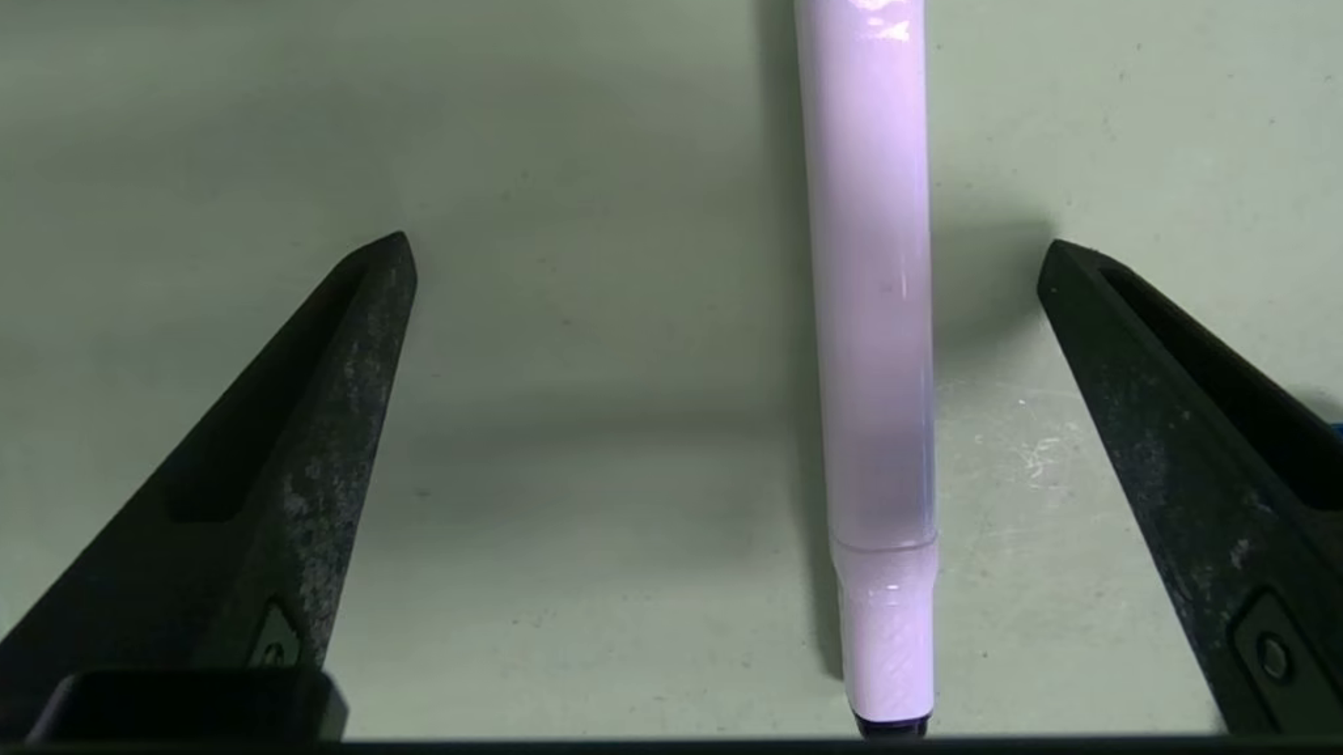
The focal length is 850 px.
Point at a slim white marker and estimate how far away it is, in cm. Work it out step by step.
Location: (877, 272)
Edge pixels: (811, 275), (930, 271)
Apparent size = sqrt((930 - 811)**2 + (275 - 271)**2) = 119 px
Real size ~ 1.7 cm
Distance from the camera = focal length * real size / apparent size = 850 * 1.7 / 119 = 12.1 cm
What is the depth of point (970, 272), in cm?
13.2
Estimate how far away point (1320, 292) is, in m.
0.134
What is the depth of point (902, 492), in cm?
12.6
